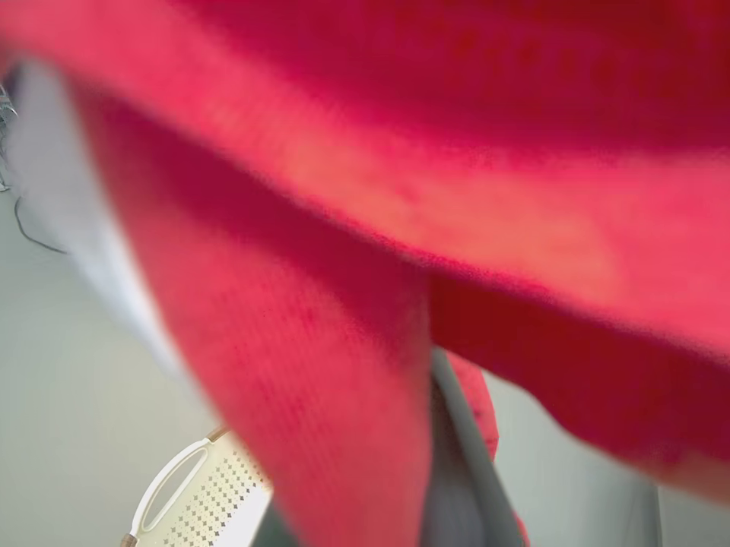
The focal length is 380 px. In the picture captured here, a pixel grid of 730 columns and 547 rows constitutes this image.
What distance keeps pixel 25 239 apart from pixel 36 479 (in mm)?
890

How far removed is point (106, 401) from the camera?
0.696m

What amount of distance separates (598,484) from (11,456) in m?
0.937

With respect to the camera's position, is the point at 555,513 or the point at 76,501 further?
the point at 76,501

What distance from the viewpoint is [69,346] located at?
0.812m

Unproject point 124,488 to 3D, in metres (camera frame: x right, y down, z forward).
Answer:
(-0.362, 0.324, 0.569)

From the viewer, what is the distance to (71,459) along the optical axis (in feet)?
2.016

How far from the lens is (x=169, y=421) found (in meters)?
0.656

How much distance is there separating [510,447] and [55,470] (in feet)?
2.365

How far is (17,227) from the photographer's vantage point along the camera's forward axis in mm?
1197

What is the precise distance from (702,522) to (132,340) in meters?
0.936

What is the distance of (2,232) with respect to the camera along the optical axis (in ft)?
3.949

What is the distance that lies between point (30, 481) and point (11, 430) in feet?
0.430

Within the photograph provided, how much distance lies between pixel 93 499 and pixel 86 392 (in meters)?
0.224

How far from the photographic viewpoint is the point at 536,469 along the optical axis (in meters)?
0.539

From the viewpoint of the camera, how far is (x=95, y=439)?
0.639 metres

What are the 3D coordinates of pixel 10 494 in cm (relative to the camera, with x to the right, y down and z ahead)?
(-54.4, 34.0, 57.2)

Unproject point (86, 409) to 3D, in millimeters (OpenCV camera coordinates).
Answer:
(-500, 244, 687)

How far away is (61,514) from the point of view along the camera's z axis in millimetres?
545
